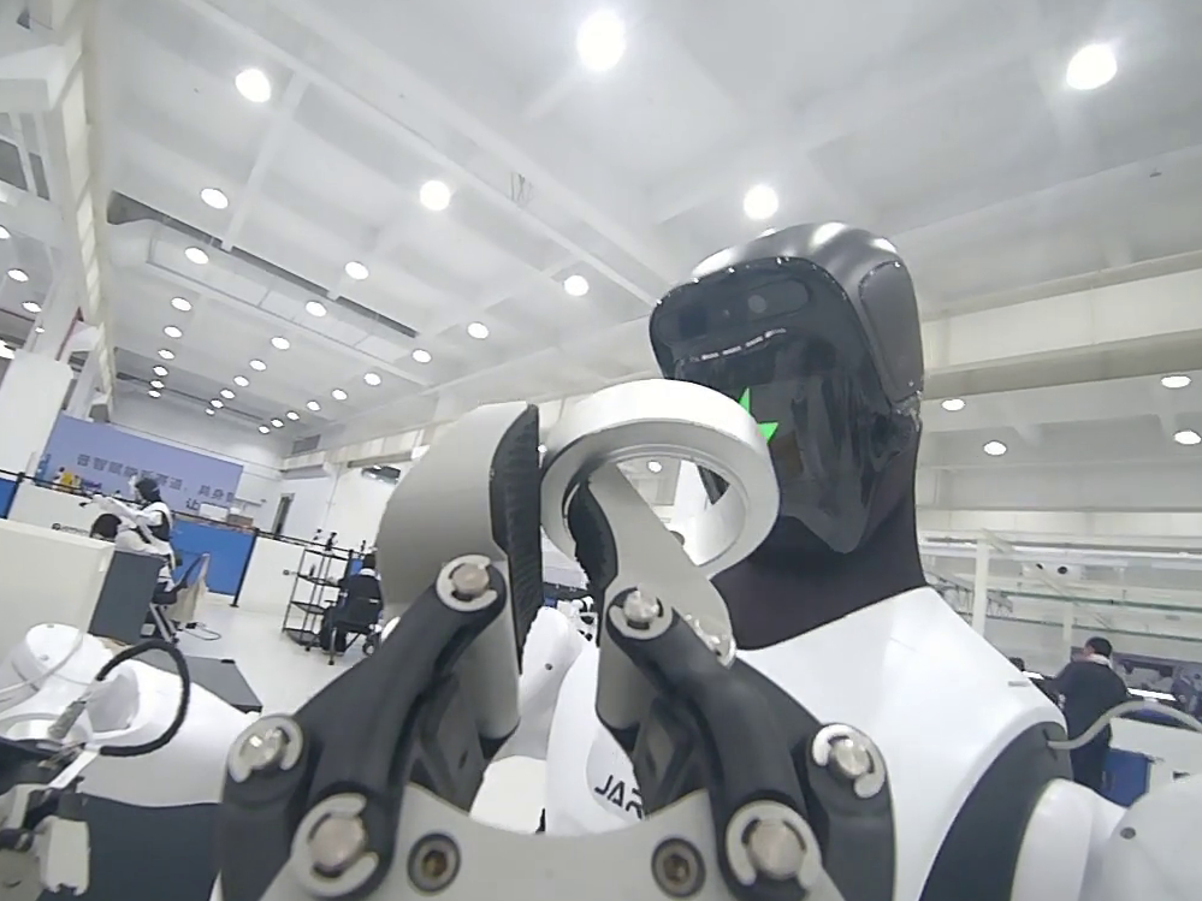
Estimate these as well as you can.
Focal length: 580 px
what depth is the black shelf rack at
249.5 in
